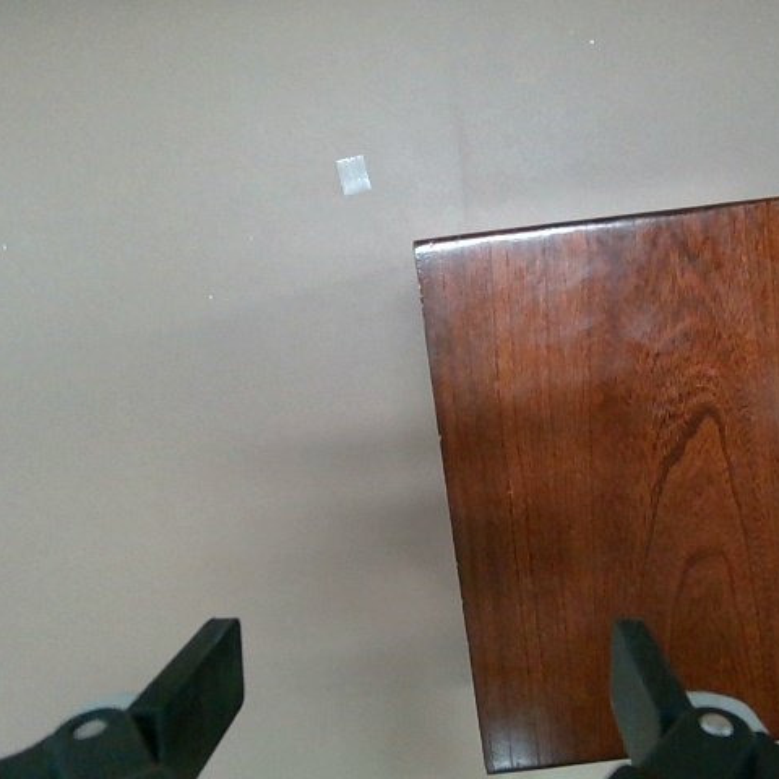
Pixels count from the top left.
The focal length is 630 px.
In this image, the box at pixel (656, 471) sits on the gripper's right.
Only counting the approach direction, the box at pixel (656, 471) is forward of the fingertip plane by 21.0 cm.
